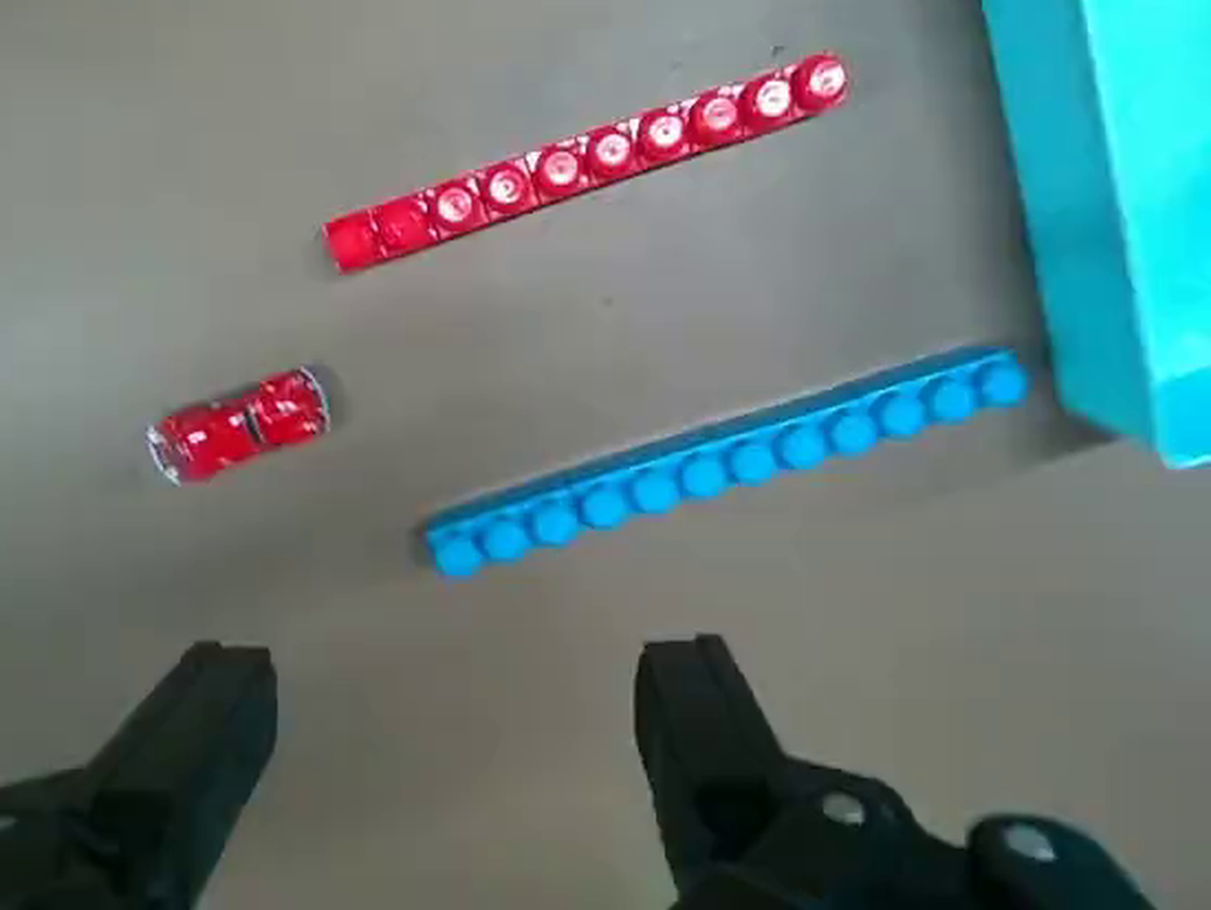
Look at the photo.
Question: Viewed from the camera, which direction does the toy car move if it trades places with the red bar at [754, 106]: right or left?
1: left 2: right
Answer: 2

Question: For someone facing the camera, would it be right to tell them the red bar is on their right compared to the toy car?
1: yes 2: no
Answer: 2

